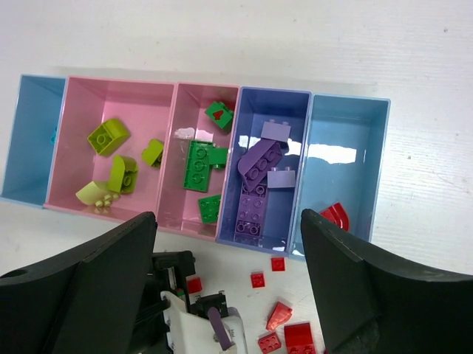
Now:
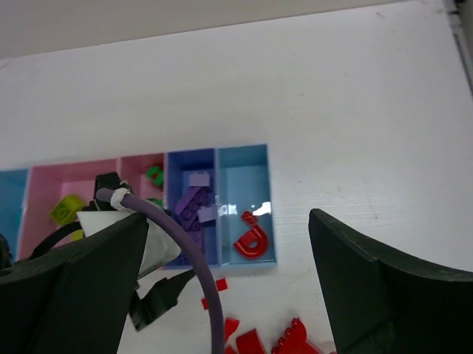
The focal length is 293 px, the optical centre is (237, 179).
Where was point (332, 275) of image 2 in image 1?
on the gripper
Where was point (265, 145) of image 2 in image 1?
[387, 102]
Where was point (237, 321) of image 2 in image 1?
[289, 310]
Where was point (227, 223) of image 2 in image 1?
[301, 194]
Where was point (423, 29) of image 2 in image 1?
out of view
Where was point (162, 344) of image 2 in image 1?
hidden
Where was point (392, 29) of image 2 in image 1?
out of view
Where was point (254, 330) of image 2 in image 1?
[308, 323]
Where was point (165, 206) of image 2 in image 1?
[230, 161]
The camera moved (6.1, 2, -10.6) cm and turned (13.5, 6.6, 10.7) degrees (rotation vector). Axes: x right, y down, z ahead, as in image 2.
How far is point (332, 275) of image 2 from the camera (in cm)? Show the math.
In image 1: it moves with the camera, so can't triangulate
Depth ≈ 11.3 cm
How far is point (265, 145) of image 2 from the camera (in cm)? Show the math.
In image 1: (387, 102)
Lens distortion: small
Corrected for the turn = (387, 102) rotated by (-13.5, -6.6, -10.7) degrees = (333, 153)
Disparity in x = 333 - 265 = 68 px
Pixels from centre = 333 - 237 = 96 px
Depth = (focal length · move right - pixels from centre · move ahead) / disparity = (293 · 6.1 - 96 · (-10.6)) / 68 = (1787.3 - (-1017.6)) / 68 = 2804.9 / 68 = 41.2 cm
